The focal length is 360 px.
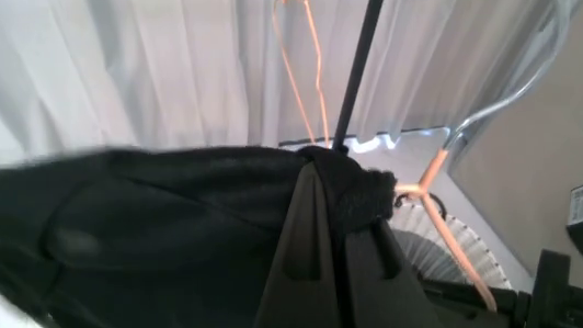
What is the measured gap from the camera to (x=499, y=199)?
1.523m

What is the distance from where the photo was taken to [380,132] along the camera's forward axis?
6.155 ft

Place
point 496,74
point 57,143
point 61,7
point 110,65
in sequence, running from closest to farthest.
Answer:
point 61,7 → point 110,65 → point 57,143 → point 496,74

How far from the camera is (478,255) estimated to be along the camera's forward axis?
3.099 feet

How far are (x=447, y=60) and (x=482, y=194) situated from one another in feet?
2.079

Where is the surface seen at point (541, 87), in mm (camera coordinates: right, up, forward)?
(931, 285, 1312)

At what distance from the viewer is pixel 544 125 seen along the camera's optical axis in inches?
51.85

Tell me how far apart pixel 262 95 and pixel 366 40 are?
0.951 m

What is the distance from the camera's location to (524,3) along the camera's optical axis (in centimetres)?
151.1

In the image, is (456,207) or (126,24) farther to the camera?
(456,207)

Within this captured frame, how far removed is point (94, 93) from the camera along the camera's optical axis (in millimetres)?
1364

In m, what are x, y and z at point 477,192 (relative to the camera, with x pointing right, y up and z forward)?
(0.863, -0.133, 1.631)

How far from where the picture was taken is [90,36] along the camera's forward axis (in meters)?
1.204

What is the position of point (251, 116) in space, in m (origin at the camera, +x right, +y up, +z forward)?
(-0.173, 0.205, 1.586)

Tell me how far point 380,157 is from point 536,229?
0.732m

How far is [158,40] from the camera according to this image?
1286 millimetres

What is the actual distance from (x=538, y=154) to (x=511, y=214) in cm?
28.5

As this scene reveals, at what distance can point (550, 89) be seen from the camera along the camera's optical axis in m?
1.286

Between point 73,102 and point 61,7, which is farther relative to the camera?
point 73,102

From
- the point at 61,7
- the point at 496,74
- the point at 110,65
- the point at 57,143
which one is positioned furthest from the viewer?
the point at 496,74

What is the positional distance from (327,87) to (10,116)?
1.231 m

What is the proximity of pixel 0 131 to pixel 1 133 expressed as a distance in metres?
0.013
